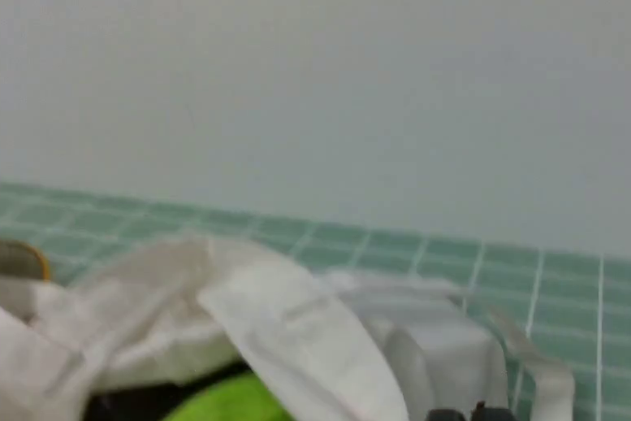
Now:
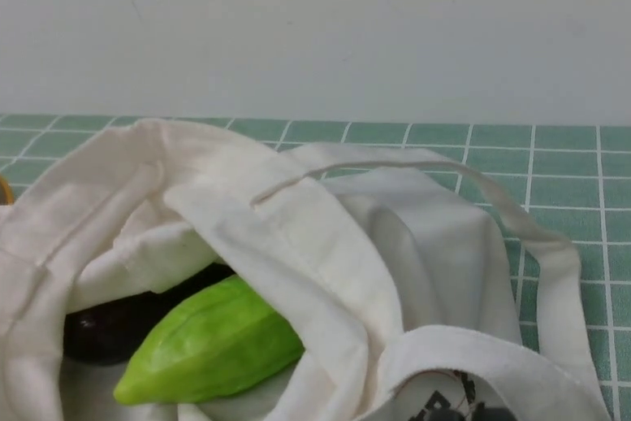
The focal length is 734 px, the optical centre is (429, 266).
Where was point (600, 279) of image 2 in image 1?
[592, 405]
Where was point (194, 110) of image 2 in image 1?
[225, 205]
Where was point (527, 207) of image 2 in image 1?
[529, 331]
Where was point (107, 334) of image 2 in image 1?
[125, 414]
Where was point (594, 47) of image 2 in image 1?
[600, 186]
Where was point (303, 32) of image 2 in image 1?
[335, 146]
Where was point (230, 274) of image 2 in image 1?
[247, 371]
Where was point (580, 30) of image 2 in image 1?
[588, 170]
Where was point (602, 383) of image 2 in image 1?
out of view
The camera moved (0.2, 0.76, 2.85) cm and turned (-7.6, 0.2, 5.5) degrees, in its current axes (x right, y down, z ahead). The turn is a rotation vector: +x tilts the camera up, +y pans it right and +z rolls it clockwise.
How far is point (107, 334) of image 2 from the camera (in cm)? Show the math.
Match in image 1: (125, 414)
Lens distortion: small
Corrected for the turn = (125, 414) rotated by (7.6, -0.2, -5.5) degrees = (139, 343)
Parallax in x = 139 - 107 = 32 px
Pixels from centre = 139 - 429 = -290 px
Depth = (focal length · move right - pixels from centre · move ahead) / parallax = (734 · 0.2 - (-290) · 2.85) / 32 = (146.8 - (-826.5)) / 32 = 973.3 / 32 = 30.4 cm
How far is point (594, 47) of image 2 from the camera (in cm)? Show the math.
Match in image 1: (600, 186)
Lens distortion: small
Corrected for the turn = (600, 186) rotated by (7.6, -0.2, -5.5) degrees = (588, 69)
Parallax in y = 69 - 47 = 22 px
Pixels from centre = 69 - 266 = -197 px
Depth = (focal length · move down - pixels from centre · move ahead) / parallax = (734 · 0.76 - (-197) · 2.85) / 22 = (557.84 - (-561.45)) / 22 = 1119.29 / 22 = 50.9 cm
